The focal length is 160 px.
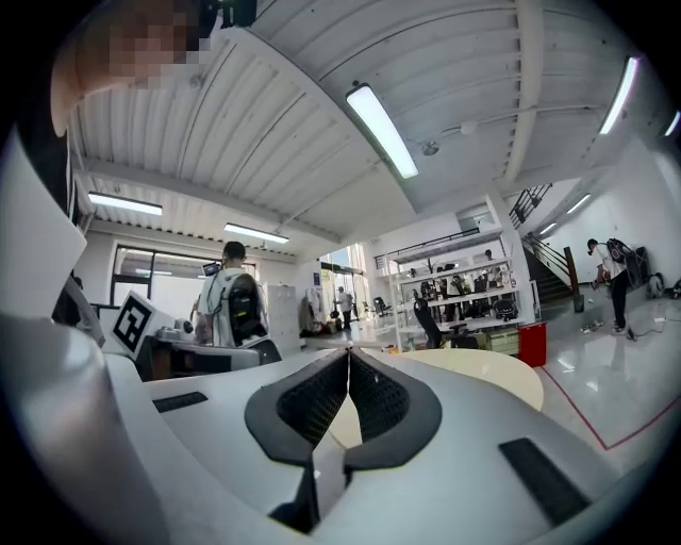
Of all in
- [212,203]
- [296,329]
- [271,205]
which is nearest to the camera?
[212,203]

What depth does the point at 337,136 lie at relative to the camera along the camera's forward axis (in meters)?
1.389

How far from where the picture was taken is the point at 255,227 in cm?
293.1

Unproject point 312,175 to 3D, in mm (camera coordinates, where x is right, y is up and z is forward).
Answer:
(-467, 1262, 1887)

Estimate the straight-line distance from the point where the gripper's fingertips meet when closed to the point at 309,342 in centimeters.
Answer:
487.3

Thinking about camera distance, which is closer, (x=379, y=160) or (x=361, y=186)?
(x=379, y=160)

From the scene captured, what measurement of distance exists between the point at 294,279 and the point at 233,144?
4030 millimetres

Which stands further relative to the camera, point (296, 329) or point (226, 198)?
point (296, 329)

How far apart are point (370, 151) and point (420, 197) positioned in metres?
1.586

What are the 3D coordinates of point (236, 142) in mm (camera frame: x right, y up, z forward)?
(-1145, 1334, 1184)

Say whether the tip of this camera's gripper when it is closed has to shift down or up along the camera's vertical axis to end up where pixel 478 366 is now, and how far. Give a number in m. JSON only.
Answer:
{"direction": "down", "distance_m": 0.437}

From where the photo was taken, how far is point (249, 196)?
2039 millimetres

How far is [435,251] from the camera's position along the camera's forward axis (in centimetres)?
247.4

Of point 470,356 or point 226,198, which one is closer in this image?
point 470,356

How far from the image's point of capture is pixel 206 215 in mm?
2196

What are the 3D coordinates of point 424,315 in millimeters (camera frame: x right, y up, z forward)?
(942, -546, 1852)

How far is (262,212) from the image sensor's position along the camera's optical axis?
2.335 meters

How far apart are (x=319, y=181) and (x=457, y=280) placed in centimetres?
288.0

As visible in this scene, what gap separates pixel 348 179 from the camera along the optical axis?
2.056 meters

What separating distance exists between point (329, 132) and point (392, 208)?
1885 millimetres

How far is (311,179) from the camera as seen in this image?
1.960m

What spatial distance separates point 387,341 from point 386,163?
3376mm

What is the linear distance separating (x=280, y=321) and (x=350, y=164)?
366.4 cm

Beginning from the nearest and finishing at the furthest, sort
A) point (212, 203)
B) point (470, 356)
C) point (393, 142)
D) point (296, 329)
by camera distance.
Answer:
point (470, 356)
point (393, 142)
point (212, 203)
point (296, 329)

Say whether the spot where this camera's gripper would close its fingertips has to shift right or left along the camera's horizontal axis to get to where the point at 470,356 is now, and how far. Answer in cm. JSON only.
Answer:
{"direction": "right", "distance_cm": 75.6}

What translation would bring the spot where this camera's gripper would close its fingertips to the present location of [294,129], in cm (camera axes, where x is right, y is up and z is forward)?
(-52.1, 144.9, 111.8)

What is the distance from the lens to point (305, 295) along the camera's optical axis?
4.959m
